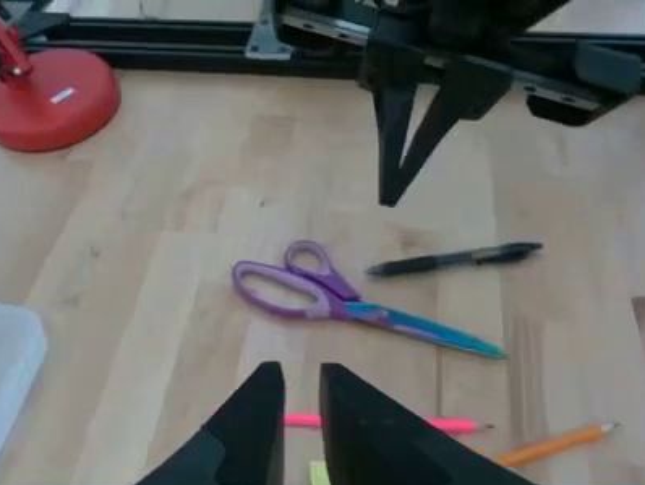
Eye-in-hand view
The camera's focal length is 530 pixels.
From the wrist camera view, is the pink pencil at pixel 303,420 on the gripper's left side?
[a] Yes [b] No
[b] No
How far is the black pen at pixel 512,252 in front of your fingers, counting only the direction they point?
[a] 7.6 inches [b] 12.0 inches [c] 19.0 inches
[b] 12.0 inches
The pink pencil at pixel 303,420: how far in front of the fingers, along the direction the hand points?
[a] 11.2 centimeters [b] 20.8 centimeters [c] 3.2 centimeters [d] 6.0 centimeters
[b] 20.8 centimeters
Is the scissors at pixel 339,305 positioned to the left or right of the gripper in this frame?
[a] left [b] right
[b] right
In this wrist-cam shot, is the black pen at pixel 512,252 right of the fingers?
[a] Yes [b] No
[a] Yes
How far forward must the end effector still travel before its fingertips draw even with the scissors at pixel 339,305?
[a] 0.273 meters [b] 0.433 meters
[a] 0.273 meters
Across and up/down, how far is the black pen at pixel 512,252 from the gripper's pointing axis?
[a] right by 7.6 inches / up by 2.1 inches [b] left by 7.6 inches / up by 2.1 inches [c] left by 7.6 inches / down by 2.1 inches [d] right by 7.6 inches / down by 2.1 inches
[d] right by 7.6 inches / down by 2.1 inches
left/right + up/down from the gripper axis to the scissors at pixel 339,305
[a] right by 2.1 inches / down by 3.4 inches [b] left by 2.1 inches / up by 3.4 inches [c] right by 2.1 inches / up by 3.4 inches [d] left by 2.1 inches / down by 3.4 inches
[a] right by 2.1 inches / down by 3.4 inches
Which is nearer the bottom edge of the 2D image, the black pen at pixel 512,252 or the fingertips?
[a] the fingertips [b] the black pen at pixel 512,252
[a] the fingertips
